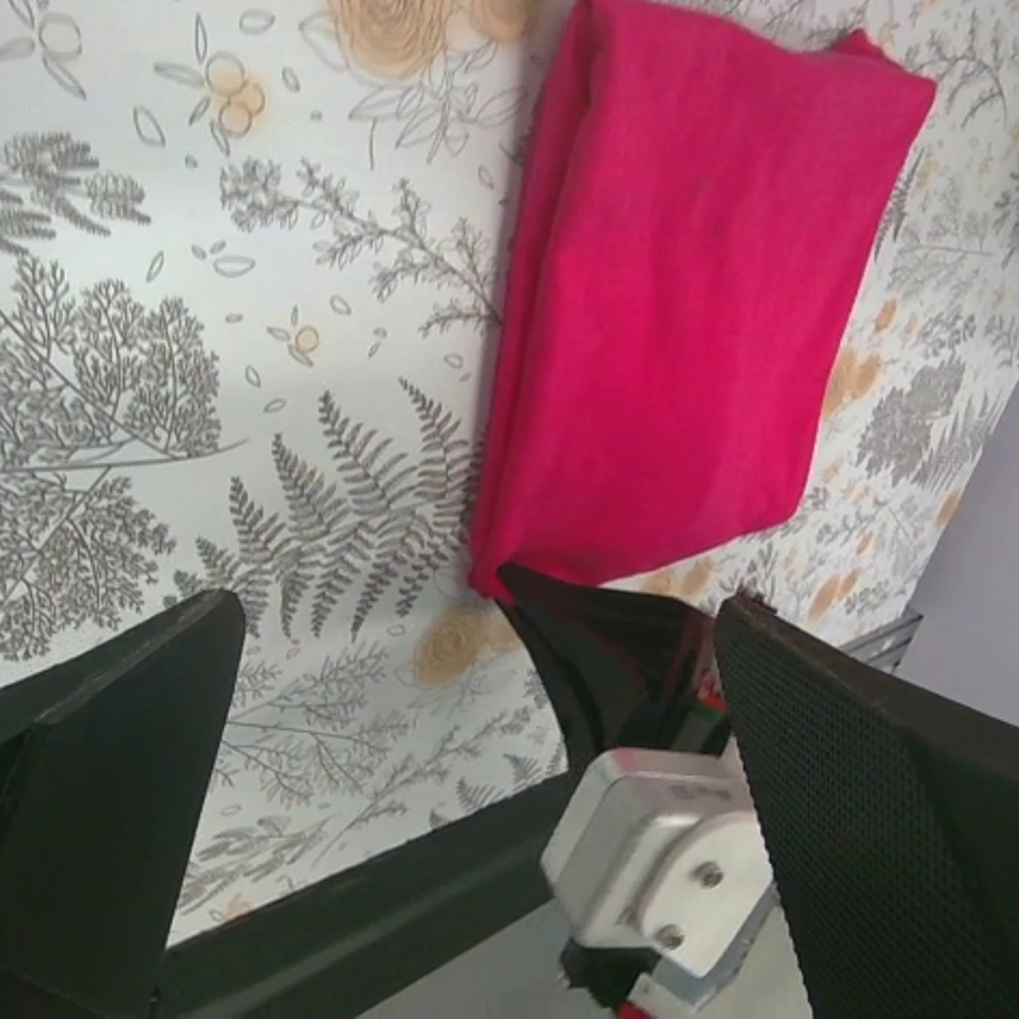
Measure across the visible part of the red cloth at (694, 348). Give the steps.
Physical span: about 21.6 cm
Opposite edges: (660, 566), (745, 32)
Span in pixels = sqrt((745 - 660)^2 + (566 - 32)^2) = 541 px
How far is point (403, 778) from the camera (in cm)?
37.8
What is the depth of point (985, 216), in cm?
53.6
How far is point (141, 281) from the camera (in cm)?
20.7
